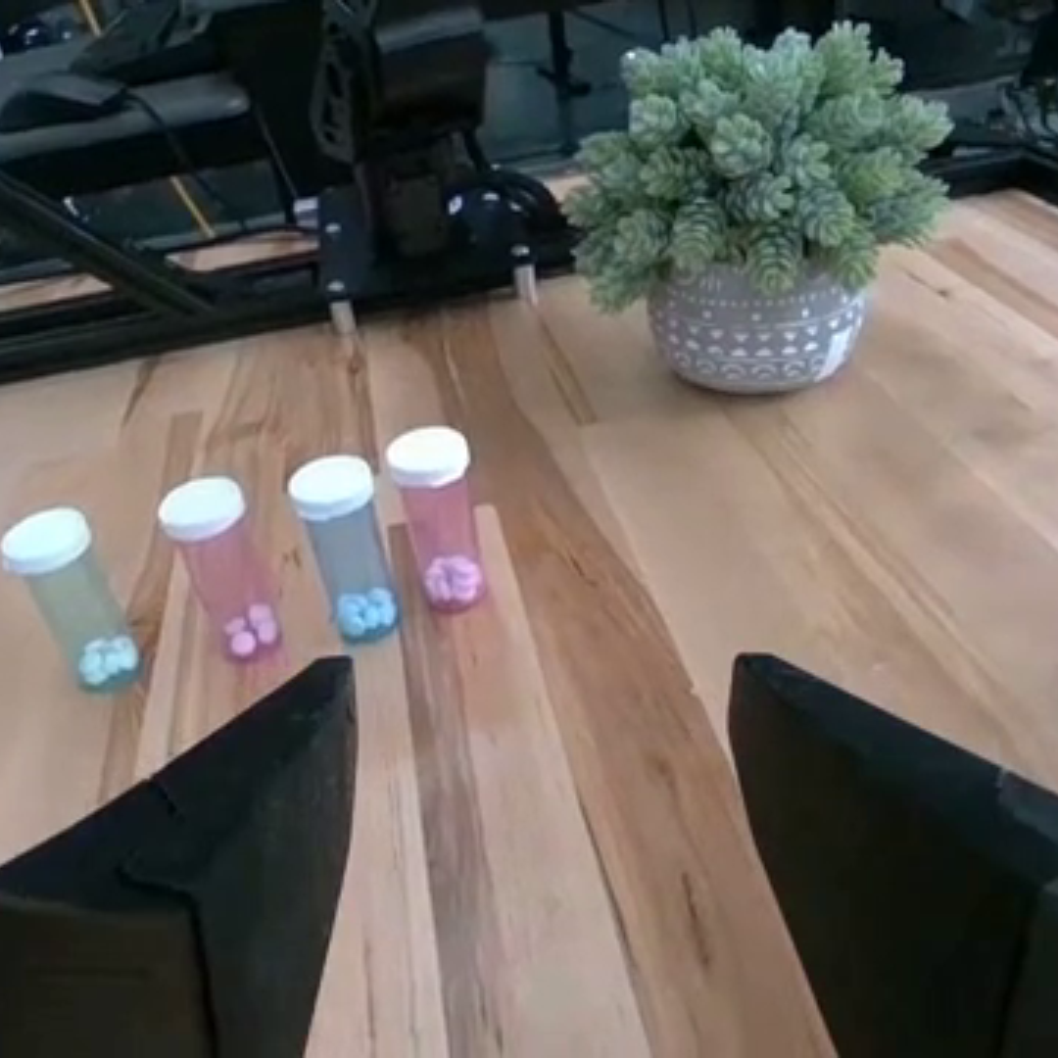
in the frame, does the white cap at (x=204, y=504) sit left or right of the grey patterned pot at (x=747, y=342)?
Left
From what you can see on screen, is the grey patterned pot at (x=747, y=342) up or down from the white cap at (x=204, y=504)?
Up
